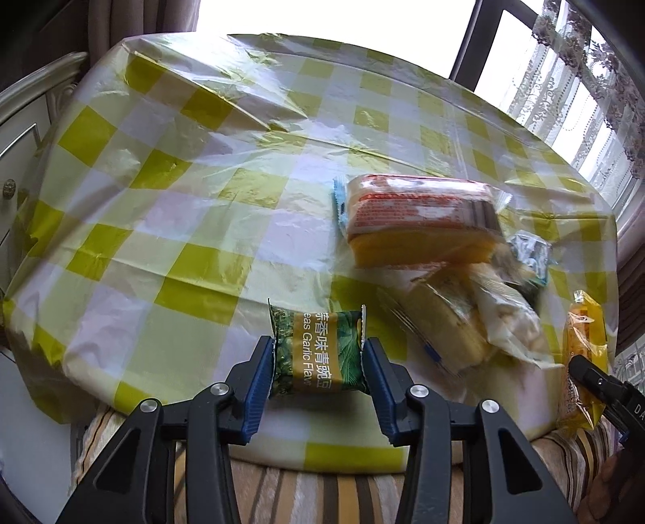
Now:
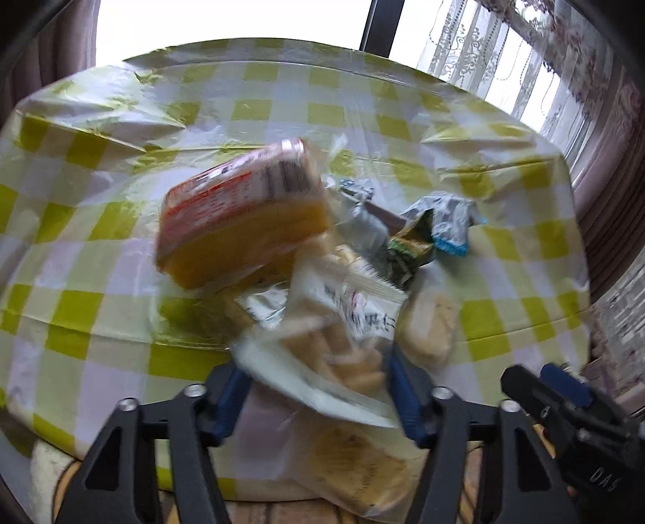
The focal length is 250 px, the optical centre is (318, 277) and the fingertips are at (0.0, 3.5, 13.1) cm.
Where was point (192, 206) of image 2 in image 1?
[401, 201]
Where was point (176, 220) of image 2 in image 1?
[383, 206]
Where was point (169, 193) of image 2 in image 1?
[364, 179]
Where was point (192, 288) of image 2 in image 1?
[360, 267]
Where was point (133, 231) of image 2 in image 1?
[280, 203]
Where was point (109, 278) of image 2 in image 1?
[259, 244]
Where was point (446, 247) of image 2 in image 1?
[537, 281]
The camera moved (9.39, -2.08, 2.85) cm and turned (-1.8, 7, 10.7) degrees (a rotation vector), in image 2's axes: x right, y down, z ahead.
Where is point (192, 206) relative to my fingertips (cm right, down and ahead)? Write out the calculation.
Same point in image 1: (401, 201)
Lens distortion: too large to triangulate
Estimated depth ~ 11.8 cm
Right of the camera ~ -6.8 cm
Down from the camera ~ -3.8 cm
Offset = (right, down, depth) - fingertips = (-6.8, -3.8, 11.8) - (0.0, 3.5, 13.1) = (-6.8, -7.3, -1.3) cm
Is that point where the fingertips would close? no
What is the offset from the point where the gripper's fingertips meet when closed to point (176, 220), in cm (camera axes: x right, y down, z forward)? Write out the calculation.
Same point in image 1: (383, 206)
Lens distortion: too large to triangulate
Estimated depth ~ 11.7 cm
Right of the camera ~ -7.7 cm
Down from the camera ~ -3.1 cm
Offset = (right, down, depth) - fingertips = (-7.7, -3.1, 11.7) - (0.0, 3.5, 13.1) = (-7.7, -6.6, -1.4) cm
Is that point where the fingertips would close? no
